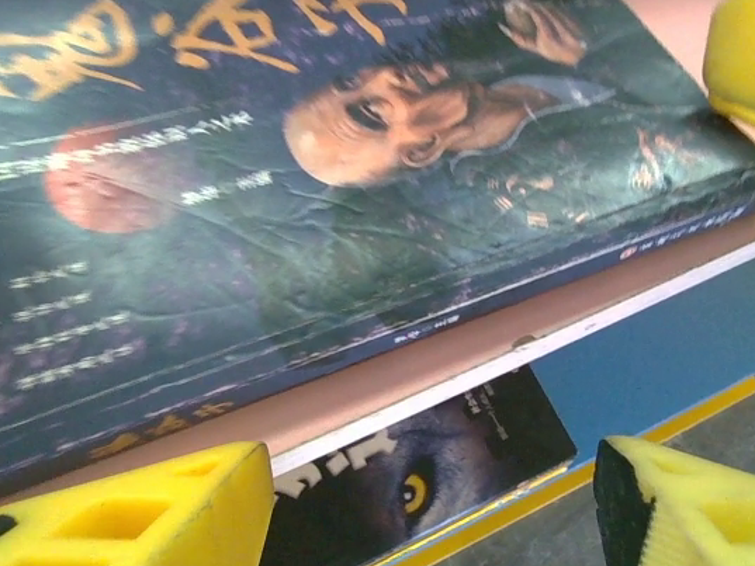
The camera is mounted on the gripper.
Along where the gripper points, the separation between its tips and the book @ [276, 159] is 6.6 cm.
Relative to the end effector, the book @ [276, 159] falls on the left.
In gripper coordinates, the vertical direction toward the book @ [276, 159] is up.
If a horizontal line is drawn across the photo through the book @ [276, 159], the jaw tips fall below it.
